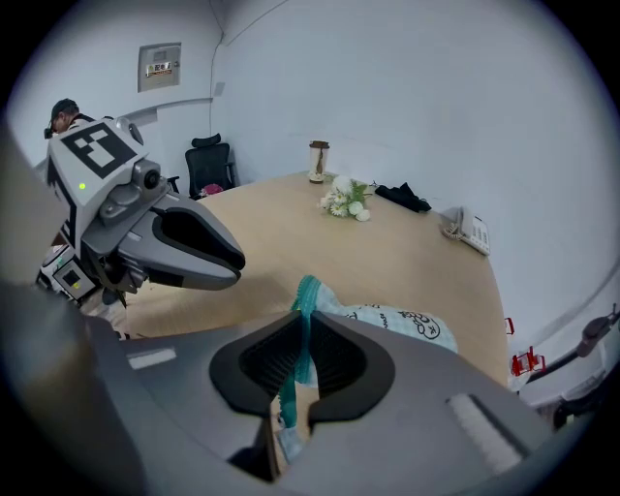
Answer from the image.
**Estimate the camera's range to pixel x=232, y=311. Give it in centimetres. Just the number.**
20

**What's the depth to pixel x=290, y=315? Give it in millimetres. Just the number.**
100

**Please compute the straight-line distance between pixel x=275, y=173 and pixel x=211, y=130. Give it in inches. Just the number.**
56

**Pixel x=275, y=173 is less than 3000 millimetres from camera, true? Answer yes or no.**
yes

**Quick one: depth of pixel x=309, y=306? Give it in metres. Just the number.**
0.12

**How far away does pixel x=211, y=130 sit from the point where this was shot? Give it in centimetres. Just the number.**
146

